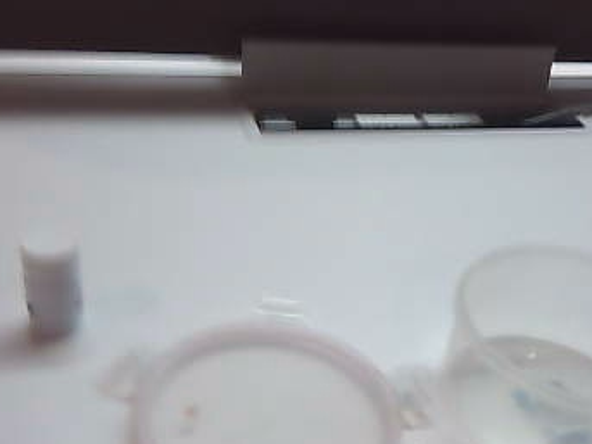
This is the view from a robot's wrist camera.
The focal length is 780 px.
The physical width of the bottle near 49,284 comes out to 3.3 cm.
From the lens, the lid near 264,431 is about 45.6 cm away.
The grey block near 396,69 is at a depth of 85.7 cm.
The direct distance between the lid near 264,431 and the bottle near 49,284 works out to 15.9 cm.
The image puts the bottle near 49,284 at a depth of 47.5 cm.
